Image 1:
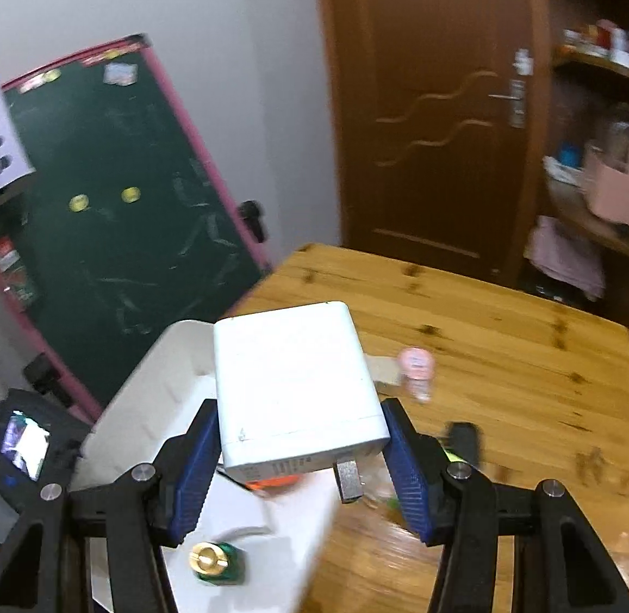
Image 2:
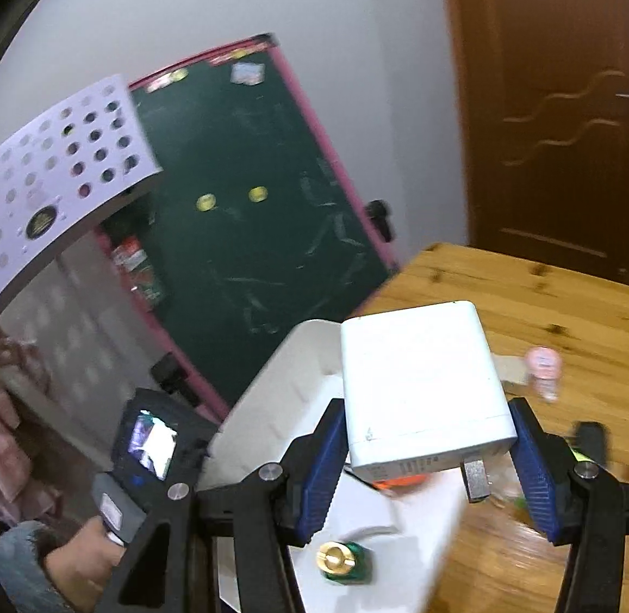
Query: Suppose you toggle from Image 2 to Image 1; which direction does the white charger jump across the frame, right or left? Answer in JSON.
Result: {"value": "left"}
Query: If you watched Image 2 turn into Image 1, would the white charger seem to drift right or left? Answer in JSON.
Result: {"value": "left"}
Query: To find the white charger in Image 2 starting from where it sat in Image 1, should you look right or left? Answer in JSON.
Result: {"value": "right"}
